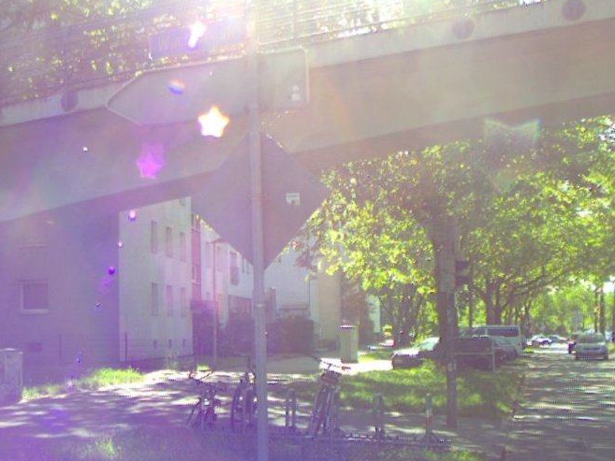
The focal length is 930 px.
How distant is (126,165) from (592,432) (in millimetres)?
8300

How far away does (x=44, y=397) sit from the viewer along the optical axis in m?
18.3

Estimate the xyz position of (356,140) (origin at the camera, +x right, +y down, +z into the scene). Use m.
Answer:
(0.63, -1.26, 14.44)

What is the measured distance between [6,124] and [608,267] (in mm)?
72089

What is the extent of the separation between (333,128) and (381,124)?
67 cm

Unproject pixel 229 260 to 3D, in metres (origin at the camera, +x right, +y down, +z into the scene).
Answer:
(-4.92, 1.79, 59.04)

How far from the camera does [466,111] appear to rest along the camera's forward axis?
47.1 ft

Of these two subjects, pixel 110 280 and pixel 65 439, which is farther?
pixel 110 280

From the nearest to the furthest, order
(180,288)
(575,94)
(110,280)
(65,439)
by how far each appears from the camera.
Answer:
1. (65,439)
2. (575,94)
3. (110,280)
4. (180,288)

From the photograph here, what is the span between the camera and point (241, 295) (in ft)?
203

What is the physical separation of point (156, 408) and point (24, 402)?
9.26 feet

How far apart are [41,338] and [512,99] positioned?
90.2 feet

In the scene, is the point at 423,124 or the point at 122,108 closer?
the point at 122,108

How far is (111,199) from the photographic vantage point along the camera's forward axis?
602 inches

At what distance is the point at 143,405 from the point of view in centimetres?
1679

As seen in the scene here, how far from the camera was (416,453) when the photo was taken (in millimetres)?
10572

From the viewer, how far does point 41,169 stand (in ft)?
48.5

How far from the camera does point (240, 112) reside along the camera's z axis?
18.5ft

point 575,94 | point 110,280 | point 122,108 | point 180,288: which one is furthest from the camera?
point 180,288

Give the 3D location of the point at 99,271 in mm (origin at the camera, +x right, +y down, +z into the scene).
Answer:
(-8367, 1544, 37034)

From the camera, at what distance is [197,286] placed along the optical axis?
4996 centimetres

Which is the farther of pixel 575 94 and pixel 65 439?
pixel 575 94

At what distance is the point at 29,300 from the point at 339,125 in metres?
27.0
